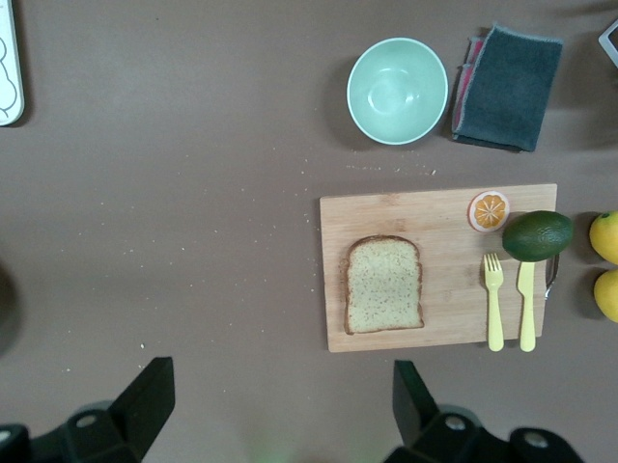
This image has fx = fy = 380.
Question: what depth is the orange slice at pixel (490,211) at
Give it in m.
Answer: ~0.514 m

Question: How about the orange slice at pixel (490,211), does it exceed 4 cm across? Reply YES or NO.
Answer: YES

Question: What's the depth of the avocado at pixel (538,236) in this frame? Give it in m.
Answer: ~0.468 m

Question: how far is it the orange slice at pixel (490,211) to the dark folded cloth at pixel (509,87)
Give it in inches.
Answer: ~6.4 in

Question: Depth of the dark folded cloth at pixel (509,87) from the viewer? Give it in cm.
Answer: ~47.6 cm

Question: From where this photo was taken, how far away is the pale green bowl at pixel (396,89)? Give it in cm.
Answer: ~47.8 cm

